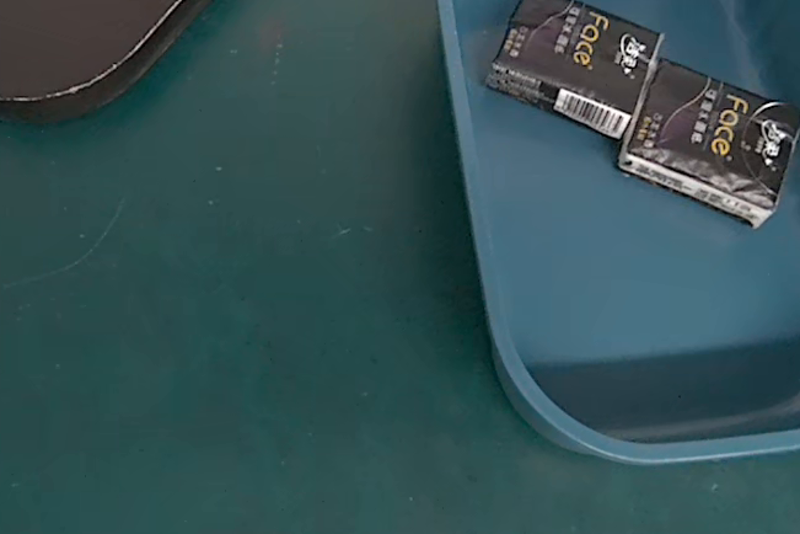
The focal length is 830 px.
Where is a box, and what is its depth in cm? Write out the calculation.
Position in the image: (579, 57)
Opposite edges: (506, 31), (643, 88)
Apparent size = sqrt((643 - 506)**2 + (88 - 31)**2) = 148 px
True size ~ 6.1 cm
Depth = focal length * true size / apparent size = 830 * 6.1 / 148 = 34.2 cm
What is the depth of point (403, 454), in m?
0.313
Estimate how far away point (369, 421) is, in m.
0.317
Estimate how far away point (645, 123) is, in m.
0.339
